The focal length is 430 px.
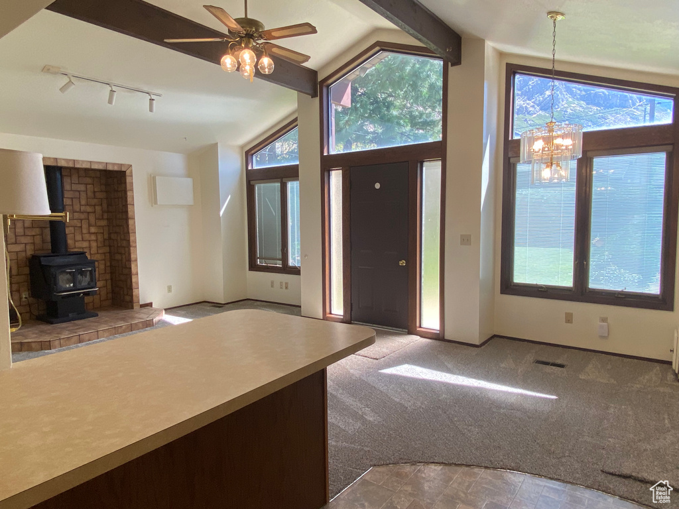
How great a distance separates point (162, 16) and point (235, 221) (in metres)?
3.40

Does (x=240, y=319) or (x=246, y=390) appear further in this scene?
(x=240, y=319)

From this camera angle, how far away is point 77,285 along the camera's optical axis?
204 inches

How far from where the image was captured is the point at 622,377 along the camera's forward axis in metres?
3.54

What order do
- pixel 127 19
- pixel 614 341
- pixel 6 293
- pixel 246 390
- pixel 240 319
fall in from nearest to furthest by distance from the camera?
pixel 246 390 < pixel 240 319 < pixel 6 293 < pixel 127 19 < pixel 614 341

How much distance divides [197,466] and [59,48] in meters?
3.83

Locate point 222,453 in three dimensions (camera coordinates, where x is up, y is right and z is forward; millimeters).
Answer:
(-707, -415, 1532)

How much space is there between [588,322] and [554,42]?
101 inches

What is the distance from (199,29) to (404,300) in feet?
11.3

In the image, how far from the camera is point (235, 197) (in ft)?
21.9

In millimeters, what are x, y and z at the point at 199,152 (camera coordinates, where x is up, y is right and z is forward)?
(1548, -2123, 6566)

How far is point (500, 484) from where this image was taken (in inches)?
86.4

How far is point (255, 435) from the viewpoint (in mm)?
1654

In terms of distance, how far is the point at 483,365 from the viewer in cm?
388

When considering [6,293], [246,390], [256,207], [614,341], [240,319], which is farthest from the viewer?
[256,207]

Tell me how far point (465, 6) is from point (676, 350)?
10.8 ft

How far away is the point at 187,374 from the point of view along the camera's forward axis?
4.52ft

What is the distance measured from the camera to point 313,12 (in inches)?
164

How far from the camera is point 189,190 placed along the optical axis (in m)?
6.42

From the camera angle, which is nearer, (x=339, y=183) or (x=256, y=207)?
(x=339, y=183)

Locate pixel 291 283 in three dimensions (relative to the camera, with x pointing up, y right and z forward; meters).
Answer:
(-0.43, -0.71, 6.41)

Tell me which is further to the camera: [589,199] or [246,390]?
[589,199]

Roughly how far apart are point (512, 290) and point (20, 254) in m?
5.73
